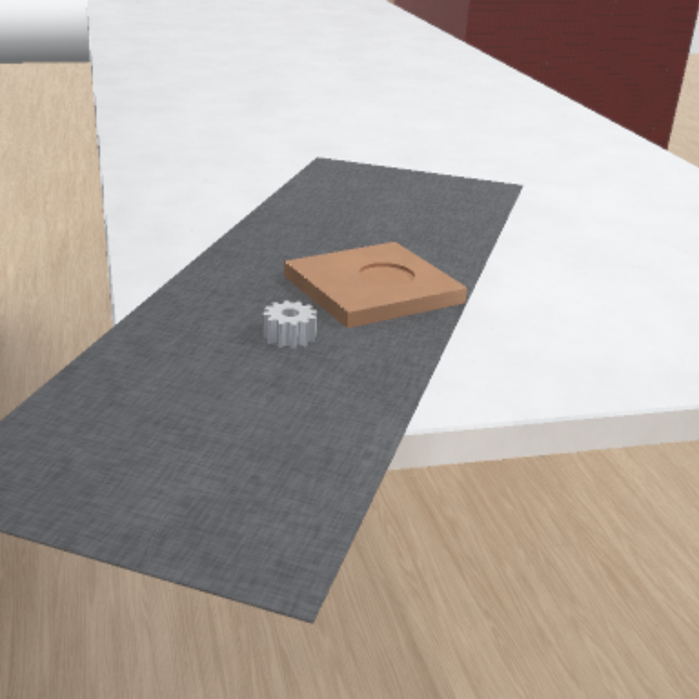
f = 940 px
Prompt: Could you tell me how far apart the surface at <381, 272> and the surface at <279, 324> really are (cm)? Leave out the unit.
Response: 13.8

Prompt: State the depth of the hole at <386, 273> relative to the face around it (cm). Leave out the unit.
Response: 0.3

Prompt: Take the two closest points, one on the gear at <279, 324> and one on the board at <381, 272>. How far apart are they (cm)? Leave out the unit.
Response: 2.5

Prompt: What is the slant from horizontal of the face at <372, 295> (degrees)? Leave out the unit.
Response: 1

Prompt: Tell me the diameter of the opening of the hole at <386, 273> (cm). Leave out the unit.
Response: 4.4

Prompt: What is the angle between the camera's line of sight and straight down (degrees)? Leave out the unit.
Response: 62

